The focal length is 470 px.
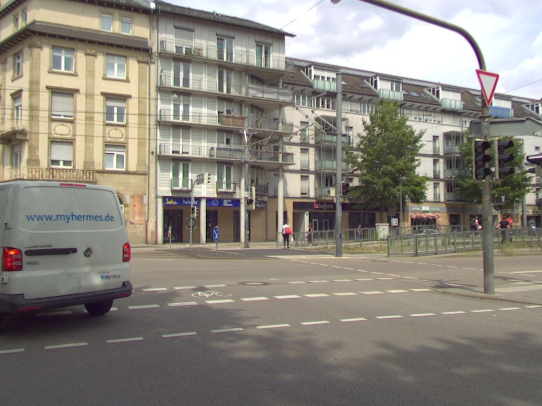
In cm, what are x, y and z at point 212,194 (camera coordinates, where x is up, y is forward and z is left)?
(74, 3992, 500)

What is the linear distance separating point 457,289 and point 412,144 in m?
36.8

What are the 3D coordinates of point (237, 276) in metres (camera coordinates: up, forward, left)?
(-2.11, 13.75, 1.00)

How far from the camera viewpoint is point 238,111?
1655 inches

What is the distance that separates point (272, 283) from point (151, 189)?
2706 cm

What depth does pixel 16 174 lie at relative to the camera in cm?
3541

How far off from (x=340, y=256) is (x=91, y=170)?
20.9 meters

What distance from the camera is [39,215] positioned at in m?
5.44

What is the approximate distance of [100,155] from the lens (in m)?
35.6

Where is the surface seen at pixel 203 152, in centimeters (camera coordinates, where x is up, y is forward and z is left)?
(420, 3970, 575)

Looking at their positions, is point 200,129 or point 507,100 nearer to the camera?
point 200,129

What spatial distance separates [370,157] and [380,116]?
5.97 meters

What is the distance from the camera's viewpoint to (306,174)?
48917 millimetres

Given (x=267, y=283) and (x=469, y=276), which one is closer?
(x=267, y=283)

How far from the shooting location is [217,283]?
1209cm

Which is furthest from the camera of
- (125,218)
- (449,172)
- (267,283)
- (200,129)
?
(449,172)

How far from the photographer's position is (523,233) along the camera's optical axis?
2462cm

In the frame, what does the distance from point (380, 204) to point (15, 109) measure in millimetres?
32660

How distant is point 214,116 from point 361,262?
24298 mm

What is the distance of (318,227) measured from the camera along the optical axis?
59360 millimetres

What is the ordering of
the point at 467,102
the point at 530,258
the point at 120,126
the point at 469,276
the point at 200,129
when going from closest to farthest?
the point at 469,276, the point at 530,258, the point at 200,129, the point at 120,126, the point at 467,102

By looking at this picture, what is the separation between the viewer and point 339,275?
1475 centimetres
